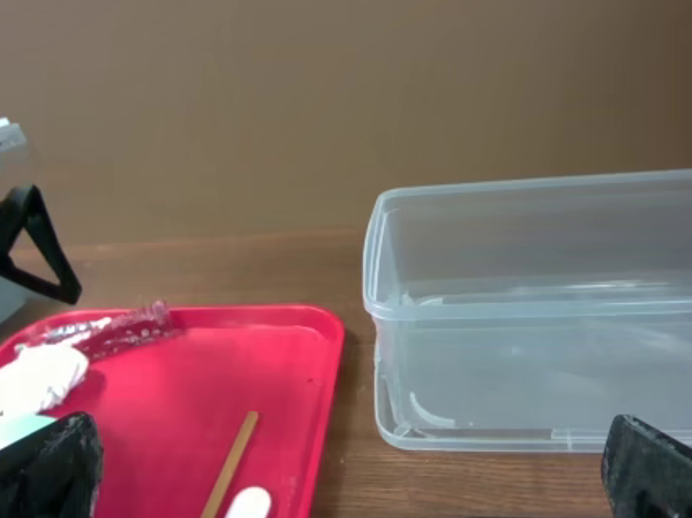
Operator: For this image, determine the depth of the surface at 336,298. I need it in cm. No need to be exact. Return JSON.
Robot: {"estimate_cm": 49}
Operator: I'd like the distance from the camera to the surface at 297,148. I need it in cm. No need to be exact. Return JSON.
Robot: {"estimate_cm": 59}
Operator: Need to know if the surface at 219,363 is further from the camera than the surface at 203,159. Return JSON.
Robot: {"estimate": false}
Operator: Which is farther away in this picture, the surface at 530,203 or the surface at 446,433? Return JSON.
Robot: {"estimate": "surface at 530,203"}
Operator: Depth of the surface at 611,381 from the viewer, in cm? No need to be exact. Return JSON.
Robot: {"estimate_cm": 30}
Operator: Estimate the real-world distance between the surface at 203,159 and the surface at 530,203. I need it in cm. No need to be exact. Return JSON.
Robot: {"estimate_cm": 38}
